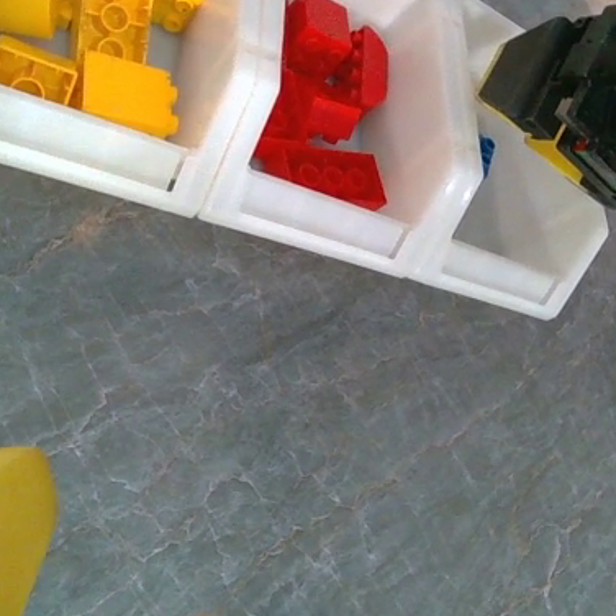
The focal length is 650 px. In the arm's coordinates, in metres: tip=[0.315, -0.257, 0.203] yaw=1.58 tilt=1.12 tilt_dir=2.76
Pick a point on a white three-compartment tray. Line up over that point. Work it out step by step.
White three-compartment tray: pixel (225, 208)
Where the gripper would land: (35, 555)
Error right in the picture ~ 0.038 m
Error up in the picture ~ 0.140 m
Picture right, in the arm's axes = (cos(yaw), sin(yaw)) = (cos(1.58), sin(1.58)) = (-0.009, 1.000)
Picture up, in the arm's axes = (-sin(yaw), cos(yaw)) = (-1.000, -0.009)
Move = error right * picture right + error up * picture up = 0.038 * (-0.009, 1.000) + 0.140 * (-1.000, -0.009) = (-0.140, 0.037) m
Goal = tip + move = (0.315, -0.257) + (-0.140, 0.037) = (0.175, -0.220) m
Length of the move = sqrt((-0.140)**2 + 0.037**2) = 0.145 m
Lined up already (within 0.02 m)? 0.145 >= 0.02, so no
